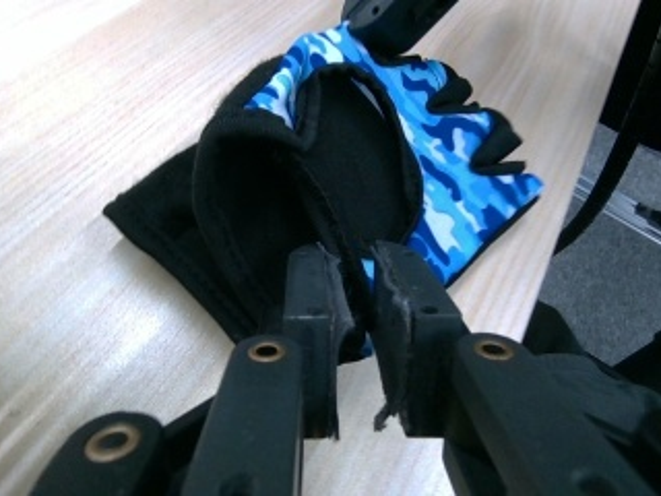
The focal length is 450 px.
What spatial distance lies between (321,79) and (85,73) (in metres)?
0.095

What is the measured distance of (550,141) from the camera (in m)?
0.198

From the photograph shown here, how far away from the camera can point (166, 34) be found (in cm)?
17.5

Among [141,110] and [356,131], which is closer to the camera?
[356,131]

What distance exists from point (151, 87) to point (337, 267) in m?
0.111

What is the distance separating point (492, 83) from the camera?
0.208m

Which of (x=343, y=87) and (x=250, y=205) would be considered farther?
(x=343, y=87)

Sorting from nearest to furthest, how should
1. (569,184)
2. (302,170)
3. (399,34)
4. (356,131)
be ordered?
(302,170), (356,131), (399,34), (569,184)

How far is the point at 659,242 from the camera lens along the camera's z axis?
48.08 inches

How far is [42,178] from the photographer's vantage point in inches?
5.21

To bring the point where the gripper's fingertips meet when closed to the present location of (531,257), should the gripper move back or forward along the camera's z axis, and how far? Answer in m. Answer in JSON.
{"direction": "forward", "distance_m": 0.051}

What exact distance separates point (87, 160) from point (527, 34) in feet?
0.719

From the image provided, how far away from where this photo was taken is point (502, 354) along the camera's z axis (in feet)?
0.216

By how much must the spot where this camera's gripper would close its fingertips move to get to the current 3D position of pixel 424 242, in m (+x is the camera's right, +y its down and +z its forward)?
(0.019, -0.009, 0.005)

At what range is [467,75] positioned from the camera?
206 mm

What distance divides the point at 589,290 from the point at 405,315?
1.196 m

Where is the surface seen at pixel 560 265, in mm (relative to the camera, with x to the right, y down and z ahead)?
(566, 43, 1119)

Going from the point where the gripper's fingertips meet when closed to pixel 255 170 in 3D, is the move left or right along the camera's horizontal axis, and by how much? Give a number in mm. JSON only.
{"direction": "left", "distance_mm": 23}

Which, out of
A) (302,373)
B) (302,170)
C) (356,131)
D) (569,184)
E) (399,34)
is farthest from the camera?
(569,184)

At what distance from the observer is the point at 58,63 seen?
15.5 centimetres

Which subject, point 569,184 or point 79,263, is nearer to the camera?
point 79,263

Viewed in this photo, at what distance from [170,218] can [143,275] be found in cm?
2.7

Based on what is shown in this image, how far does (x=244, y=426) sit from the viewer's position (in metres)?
0.052

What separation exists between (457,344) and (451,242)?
0.195 feet

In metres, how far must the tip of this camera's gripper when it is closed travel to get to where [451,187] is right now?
0.044

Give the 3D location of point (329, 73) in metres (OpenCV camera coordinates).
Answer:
(0.000, -0.046, 0.118)

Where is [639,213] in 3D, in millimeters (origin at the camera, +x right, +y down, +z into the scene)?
(855, -95, 1262)
